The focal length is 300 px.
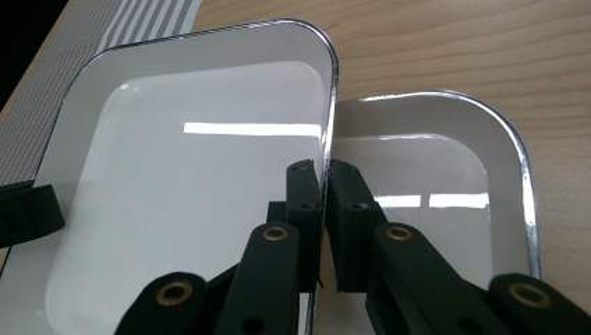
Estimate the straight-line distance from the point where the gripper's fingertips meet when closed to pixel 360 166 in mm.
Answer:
31

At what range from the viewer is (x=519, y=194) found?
0.090m

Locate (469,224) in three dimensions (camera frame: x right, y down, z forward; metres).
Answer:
(0.062, 0.020, 0.107)

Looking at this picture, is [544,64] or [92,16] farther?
[92,16]

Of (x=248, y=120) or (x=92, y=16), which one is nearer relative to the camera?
(x=248, y=120)

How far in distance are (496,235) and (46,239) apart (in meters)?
0.204

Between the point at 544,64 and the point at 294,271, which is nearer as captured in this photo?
the point at 294,271

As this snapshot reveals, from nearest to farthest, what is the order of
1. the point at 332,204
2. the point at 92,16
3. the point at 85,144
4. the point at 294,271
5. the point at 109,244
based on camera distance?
the point at 294,271 < the point at 332,204 < the point at 109,244 < the point at 85,144 < the point at 92,16

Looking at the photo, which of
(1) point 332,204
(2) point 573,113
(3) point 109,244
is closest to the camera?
(1) point 332,204

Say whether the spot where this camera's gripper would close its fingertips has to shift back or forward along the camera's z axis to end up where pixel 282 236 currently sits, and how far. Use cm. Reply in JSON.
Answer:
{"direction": "back", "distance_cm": 4.5}

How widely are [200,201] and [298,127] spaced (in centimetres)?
5.5

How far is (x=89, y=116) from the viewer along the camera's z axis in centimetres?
17.2

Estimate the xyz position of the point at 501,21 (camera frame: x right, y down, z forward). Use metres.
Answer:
(0.093, -0.066, 0.136)

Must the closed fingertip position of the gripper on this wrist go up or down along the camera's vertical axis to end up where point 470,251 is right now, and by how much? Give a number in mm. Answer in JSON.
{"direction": "down", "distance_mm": 23}

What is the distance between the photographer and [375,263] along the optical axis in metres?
0.067

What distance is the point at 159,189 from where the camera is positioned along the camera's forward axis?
14.8 cm

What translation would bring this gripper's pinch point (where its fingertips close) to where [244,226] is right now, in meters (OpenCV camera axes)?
(-0.028, 0.017, 0.006)

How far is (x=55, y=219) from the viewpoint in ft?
0.461

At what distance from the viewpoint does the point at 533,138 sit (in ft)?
0.366

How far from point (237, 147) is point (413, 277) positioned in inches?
3.85

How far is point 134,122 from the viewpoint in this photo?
0.169 m

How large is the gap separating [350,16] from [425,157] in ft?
0.345

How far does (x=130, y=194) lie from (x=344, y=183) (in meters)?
0.122

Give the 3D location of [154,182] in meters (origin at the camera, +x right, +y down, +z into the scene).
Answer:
(-0.071, 0.008, 0.152)

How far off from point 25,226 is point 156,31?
22.0 centimetres

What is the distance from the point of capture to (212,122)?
149 mm

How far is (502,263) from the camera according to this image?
0.096 metres
